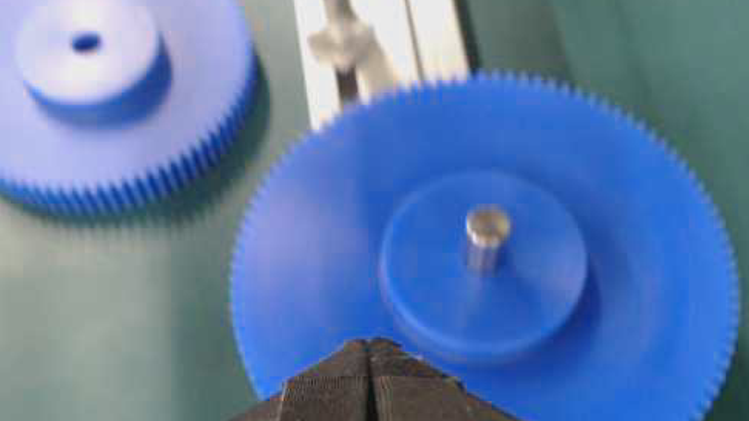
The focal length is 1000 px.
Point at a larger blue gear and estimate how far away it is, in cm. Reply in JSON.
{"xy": [600, 333], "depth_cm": 27.8}
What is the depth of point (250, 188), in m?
0.347
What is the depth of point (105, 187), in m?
0.336
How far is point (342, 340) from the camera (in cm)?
27.8
